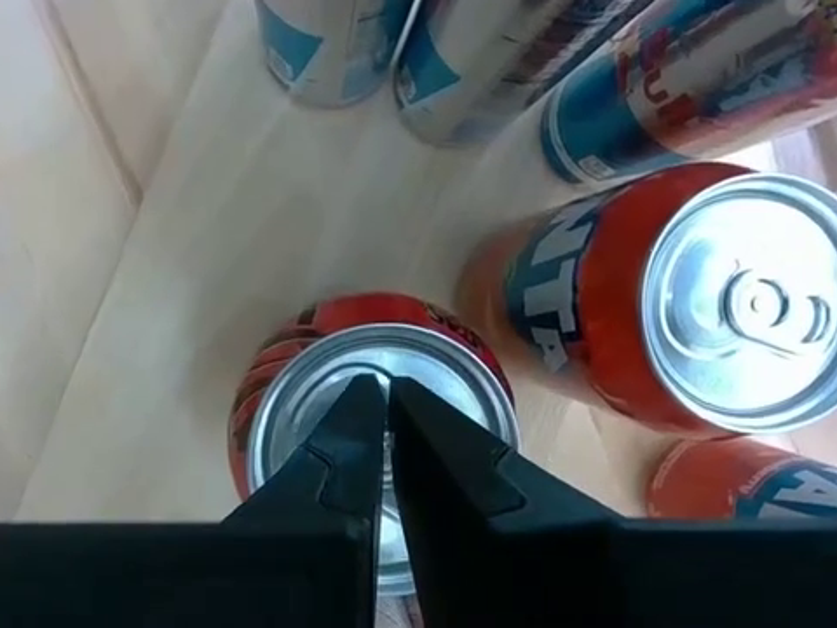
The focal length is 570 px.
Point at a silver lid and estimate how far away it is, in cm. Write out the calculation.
Position in the image: (766, 281)
Endpoints: (763, 175), (763, 431)
Apparent size = 431 - 175 = 256 px
Real size ~ 5.4 cm
Depth = focal length * real size / apparent size = 570 * 5.4 / 256 = 12.0 cm
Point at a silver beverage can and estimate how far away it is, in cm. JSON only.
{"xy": [332, 37], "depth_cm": 16.8}
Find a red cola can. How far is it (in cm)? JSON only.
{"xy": [382, 334], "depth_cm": 11.9}
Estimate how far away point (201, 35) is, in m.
0.27
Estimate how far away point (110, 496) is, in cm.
23.0
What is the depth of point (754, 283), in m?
0.12
